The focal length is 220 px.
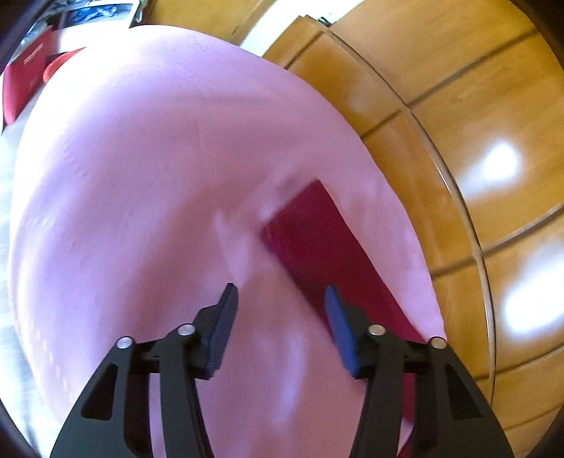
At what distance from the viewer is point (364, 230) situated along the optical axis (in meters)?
0.28

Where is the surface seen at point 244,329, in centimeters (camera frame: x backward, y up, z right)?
(-14.5, -6.8, -2.8)

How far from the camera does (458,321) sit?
1.291 feet

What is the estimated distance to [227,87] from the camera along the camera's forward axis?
236 mm

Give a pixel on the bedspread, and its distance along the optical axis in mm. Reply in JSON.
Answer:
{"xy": [141, 176], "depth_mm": 139}

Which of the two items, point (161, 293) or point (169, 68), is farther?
point (169, 68)

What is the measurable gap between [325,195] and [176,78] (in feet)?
0.79

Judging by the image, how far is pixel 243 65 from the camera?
11.43 inches

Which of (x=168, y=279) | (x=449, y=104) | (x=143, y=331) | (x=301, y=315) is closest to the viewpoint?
(x=143, y=331)

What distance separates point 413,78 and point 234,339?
0.60 meters

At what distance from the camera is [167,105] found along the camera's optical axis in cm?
17.3

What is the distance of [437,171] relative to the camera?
15.02 inches

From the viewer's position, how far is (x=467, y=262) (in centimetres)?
36.8

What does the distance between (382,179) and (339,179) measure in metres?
0.15

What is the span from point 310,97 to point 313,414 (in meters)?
0.48

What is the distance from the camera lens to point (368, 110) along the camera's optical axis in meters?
0.45

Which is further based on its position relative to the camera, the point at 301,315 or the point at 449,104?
the point at 449,104

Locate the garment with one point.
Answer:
(317, 240)

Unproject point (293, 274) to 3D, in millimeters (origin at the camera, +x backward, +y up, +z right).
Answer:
(-189, -34, 9)
